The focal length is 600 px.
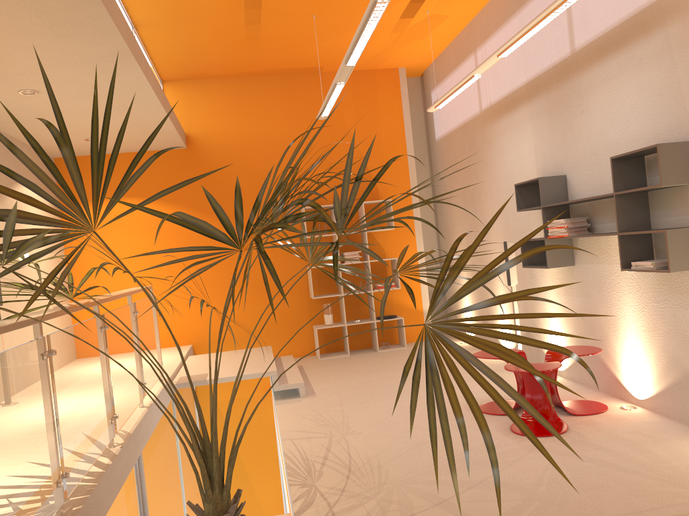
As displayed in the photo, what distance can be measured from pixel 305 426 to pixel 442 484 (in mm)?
1666

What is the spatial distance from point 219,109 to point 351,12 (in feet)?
8.33

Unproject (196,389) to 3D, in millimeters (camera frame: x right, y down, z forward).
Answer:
(-1967, 1744, 7911)

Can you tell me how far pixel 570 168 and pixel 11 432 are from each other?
14.8 ft

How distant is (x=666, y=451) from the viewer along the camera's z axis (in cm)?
357

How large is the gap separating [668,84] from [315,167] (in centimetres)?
499

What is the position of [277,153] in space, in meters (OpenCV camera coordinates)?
(-0.91, -1.42, 8.08)

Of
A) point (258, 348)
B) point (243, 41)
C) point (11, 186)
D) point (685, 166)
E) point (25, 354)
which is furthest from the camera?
point (258, 348)

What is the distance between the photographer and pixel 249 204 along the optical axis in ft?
26.3

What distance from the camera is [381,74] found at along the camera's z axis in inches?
327

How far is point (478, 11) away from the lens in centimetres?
655

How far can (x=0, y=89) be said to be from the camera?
15.6ft

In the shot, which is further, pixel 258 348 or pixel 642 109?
pixel 258 348

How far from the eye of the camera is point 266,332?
26.4 feet

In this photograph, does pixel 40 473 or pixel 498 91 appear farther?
pixel 498 91

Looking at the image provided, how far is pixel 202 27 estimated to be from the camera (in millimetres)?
6196

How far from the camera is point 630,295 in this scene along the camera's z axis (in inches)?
175

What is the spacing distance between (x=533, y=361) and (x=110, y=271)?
17.4 ft

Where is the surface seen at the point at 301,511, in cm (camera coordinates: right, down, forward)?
(-23, 139, 326)

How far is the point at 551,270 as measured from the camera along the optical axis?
5579 millimetres

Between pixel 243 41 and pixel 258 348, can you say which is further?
pixel 258 348

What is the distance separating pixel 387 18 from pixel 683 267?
166 inches

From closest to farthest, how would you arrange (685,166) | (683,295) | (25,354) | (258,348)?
(25,354), (685,166), (683,295), (258,348)
